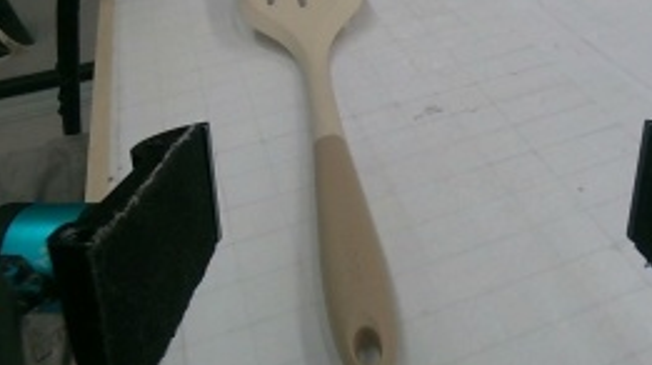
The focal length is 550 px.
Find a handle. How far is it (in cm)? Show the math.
Location: (358, 288)
Opposite edges: (322, 268), (384, 257)
Size in the image = √((384 - 322)² + (268 - 257)²) = 63 px
Actual size ≈ 2.3 cm
Depth = focal length × actual size / size in the image = 550 × 2.3 / 63 = 20.1 cm
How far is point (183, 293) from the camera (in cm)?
8.4
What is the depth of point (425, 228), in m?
0.225
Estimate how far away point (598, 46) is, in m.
0.318
